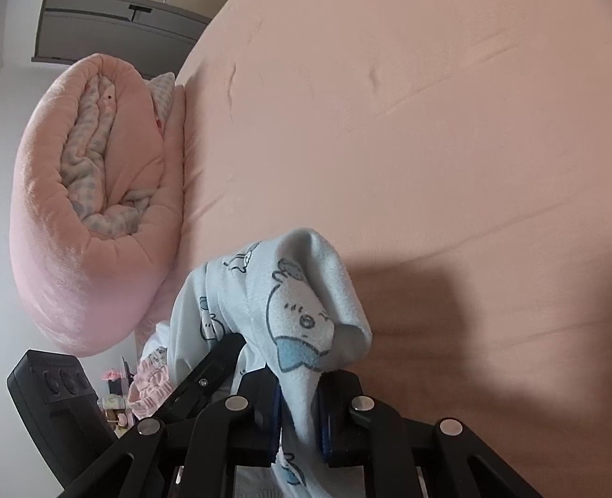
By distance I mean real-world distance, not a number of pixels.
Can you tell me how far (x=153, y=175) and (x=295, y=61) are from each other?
1.210 feet

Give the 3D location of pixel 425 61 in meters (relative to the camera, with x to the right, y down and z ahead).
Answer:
(0.079, -0.128, 0.152)

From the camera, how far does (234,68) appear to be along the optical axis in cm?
44.1

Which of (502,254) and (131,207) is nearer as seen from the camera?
(502,254)

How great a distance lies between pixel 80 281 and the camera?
0.334 m

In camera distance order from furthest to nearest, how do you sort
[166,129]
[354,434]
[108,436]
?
[166,129] → [108,436] → [354,434]

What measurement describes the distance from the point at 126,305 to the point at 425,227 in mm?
484

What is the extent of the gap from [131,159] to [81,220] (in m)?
0.183

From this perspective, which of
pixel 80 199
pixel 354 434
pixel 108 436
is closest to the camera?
pixel 354 434

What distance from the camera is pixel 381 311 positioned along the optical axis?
6.43 inches

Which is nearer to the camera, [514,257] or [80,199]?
[514,257]

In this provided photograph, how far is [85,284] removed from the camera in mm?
343

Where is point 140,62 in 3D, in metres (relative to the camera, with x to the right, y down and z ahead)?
(-1.336, -1.560, 1.708)

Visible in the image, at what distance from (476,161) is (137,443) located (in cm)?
17.7

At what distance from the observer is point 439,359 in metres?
0.129

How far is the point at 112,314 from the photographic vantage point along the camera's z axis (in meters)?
0.426

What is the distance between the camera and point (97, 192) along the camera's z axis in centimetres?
41.7

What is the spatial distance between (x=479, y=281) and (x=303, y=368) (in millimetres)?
93

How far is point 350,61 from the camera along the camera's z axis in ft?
0.701

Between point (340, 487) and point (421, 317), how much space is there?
9.5 centimetres

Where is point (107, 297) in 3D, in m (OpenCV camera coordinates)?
(-0.324, 0.072, 0.384)

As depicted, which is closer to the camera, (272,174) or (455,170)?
(455,170)

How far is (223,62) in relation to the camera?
1.658 feet
